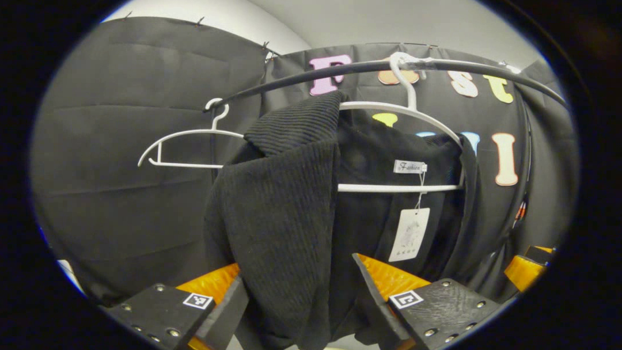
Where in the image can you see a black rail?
(337, 69)

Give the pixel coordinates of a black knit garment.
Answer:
[279,212]

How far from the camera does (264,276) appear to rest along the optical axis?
4.15 inches

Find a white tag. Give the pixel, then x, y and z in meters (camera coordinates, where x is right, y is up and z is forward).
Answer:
(409, 235), at (0.144, -0.100, 0.228)

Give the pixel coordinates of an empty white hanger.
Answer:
(184, 145)

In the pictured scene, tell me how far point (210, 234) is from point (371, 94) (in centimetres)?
105.7

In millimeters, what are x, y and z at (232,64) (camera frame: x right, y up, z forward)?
(-525, 851, 947)

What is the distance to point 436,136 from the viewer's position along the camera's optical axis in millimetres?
224

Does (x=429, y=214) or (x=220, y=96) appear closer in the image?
(x=429, y=214)

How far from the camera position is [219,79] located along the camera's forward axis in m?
0.876

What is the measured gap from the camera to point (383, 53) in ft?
2.854

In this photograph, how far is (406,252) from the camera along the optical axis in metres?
0.235

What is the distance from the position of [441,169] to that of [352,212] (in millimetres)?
149

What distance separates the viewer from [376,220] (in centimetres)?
22.6

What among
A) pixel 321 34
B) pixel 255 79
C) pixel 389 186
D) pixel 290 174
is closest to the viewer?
pixel 290 174

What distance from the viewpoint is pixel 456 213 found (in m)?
0.210

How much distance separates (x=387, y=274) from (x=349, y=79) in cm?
115.6

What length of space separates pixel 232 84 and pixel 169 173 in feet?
2.386

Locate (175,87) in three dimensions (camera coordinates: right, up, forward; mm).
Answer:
(-687, 506, 646)

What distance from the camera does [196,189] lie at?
830 millimetres

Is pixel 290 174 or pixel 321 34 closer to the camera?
pixel 290 174
